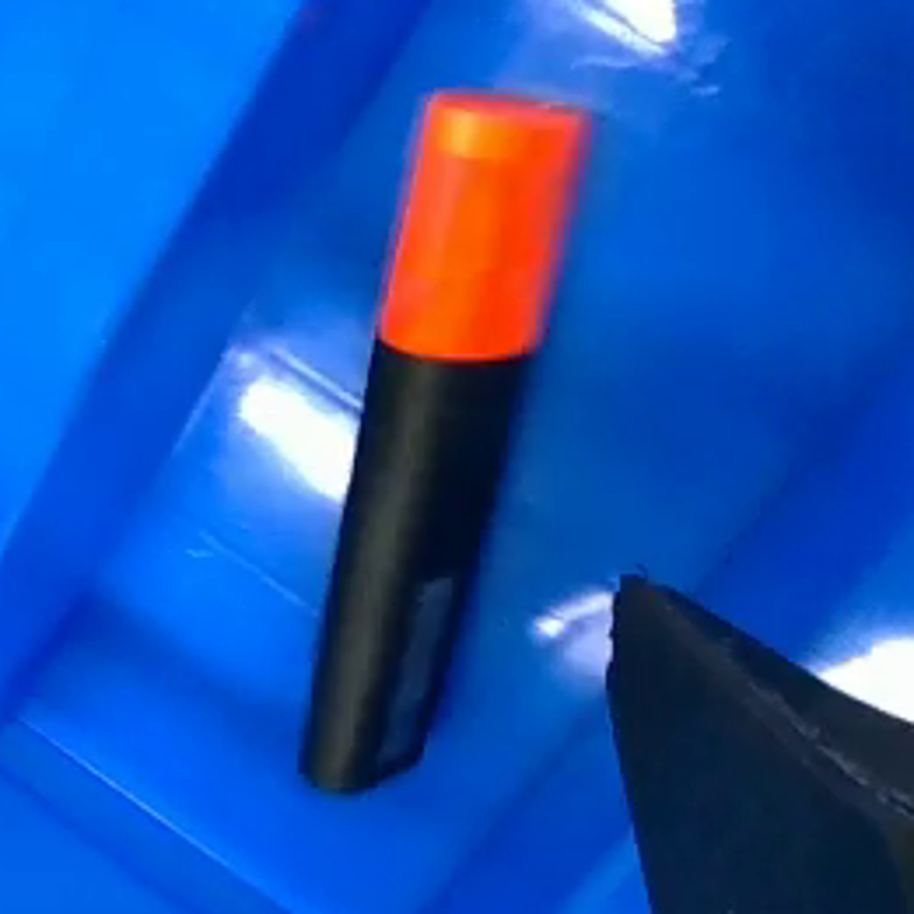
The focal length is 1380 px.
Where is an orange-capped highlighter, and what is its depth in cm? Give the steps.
Location: (499, 159)
Edges: (361, 428), (505, 462)
Apparent size = √((505 − 361)² + (462 − 428)²) = 148 px
Actual size ≈ 2.1 cm
Distance = focal length × actual size ÷ apparent size = 1380 × 2.1 ÷ 148 = 19.6 cm
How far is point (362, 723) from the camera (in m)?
0.216
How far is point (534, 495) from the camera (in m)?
0.209
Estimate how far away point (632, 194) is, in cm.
19.1
